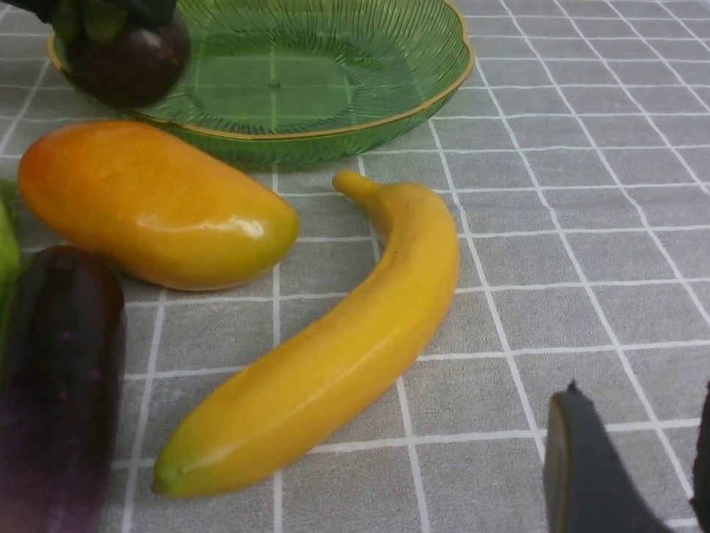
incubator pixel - not found
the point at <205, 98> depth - 43.5 cm
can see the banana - true
